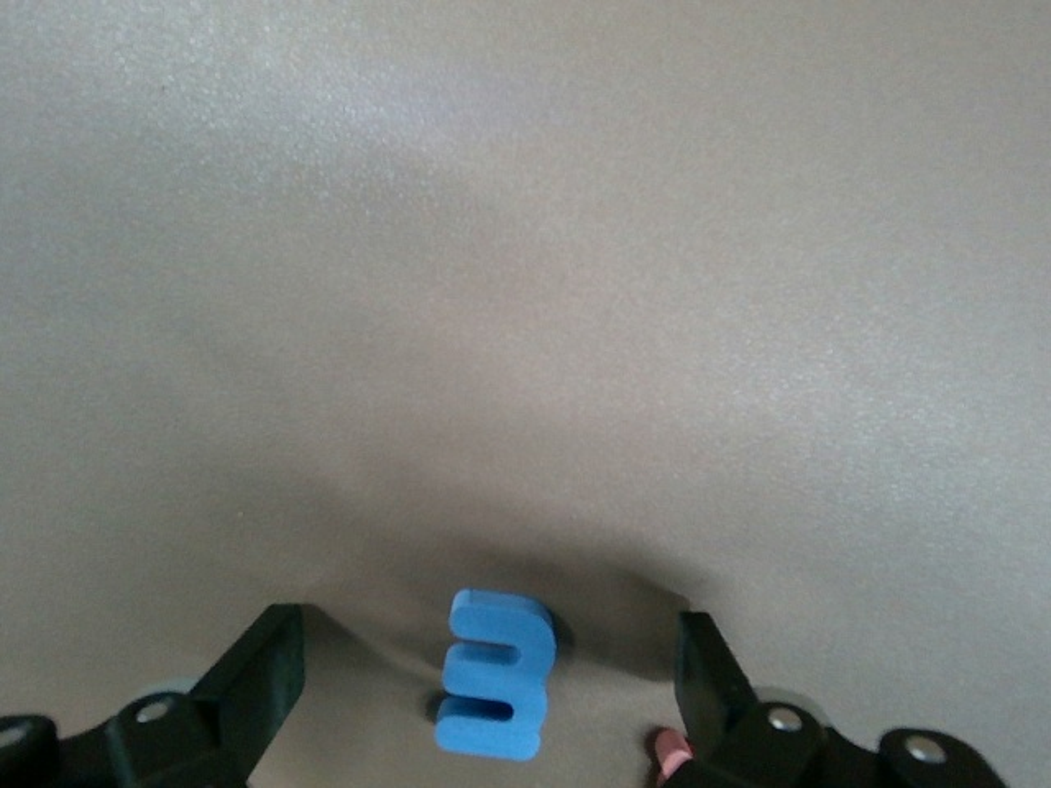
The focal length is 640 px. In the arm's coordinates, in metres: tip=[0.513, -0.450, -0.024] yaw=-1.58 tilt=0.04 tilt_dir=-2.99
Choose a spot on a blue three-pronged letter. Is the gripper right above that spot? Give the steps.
Blue three-pronged letter: at (495, 678)
Spot straight below the gripper: (490, 641)
Error right in the picture ≈ 0.002 m
Error up in the picture ≈ 0.004 m
Picture right, in the arm's axes = (cos(yaw), sin(yaw)) = (cos(-1.58), sin(-1.58)) = (-0.009, -1.000)
Picture up, in the arm's axes = (-sin(yaw), cos(yaw)) = (1.000, -0.009)
Move = error right * picture right + error up * picture up = 0.002 * (-0.009, -1.000) + 0.004 * (1.000, -0.009) = (0.004, -0.002) m
Target = tip + move = (0.513, -0.450) + (0.004, -0.002) = (0.517, -0.452) m
Distance to move = sqrt(0.004^2 + (-0.002)^2) = 0.004 m
Lined up (within 0.02 m)? 0.004 < 0.02, so yes
